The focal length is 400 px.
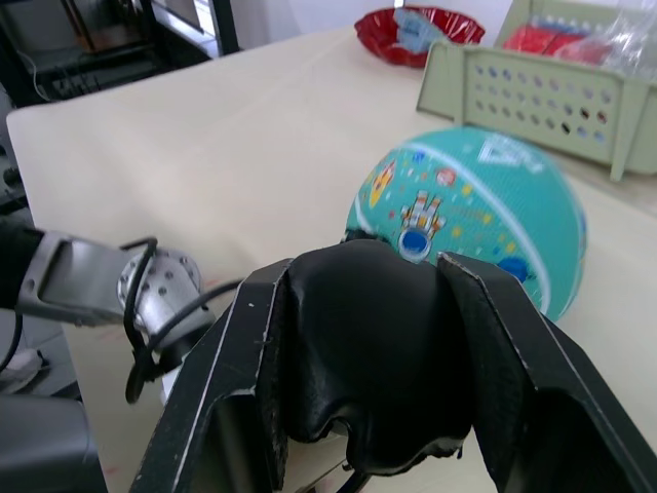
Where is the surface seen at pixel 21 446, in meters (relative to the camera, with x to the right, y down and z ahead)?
(-0.310, 0.208, 0.403)

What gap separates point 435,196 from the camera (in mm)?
252

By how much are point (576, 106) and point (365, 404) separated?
0.51 meters

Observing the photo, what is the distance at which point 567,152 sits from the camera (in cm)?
49.4

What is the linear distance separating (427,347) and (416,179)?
0.671 ft

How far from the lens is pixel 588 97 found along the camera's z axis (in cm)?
43.8

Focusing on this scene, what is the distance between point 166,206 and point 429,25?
0.59 metres

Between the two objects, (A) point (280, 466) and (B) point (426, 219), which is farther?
(B) point (426, 219)

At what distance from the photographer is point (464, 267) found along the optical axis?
0.259ft

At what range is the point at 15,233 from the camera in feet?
0.88

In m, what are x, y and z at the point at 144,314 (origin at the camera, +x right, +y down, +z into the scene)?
(-0.125, 0.050, 0.274)

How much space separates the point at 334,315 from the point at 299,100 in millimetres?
615

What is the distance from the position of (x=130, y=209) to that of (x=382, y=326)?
466 mm

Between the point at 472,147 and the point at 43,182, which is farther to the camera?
the point at 43,182

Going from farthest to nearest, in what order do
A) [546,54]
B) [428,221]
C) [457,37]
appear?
[457,37], [546,54], [428,221]

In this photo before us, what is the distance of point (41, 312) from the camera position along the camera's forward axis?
284 mm

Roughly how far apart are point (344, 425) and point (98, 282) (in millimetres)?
274

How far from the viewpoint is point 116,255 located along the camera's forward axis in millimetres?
295

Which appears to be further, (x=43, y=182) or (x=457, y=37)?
(x=457, y=37)

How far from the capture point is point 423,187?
0.26 meters

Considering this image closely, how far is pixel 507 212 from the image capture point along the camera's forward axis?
24.1cm

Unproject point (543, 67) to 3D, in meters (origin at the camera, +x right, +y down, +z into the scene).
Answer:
(0.250, -0.201, 0.451)

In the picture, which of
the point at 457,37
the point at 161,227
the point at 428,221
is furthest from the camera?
the point at 457,37
